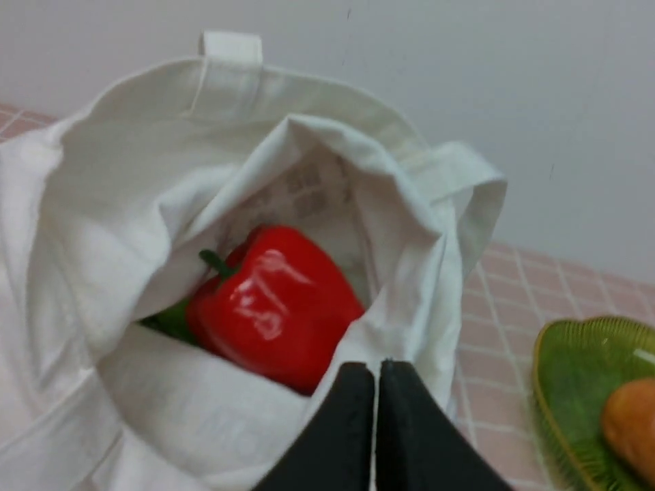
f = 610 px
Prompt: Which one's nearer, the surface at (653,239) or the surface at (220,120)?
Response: surface at (220,120)

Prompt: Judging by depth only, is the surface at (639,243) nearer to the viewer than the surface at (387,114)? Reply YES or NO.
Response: NO

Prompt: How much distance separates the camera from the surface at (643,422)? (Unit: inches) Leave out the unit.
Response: 15

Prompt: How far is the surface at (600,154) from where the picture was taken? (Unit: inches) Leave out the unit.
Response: 22

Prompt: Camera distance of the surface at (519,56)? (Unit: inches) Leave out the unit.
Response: 20

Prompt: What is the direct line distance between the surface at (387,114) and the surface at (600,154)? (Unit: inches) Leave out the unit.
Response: 13

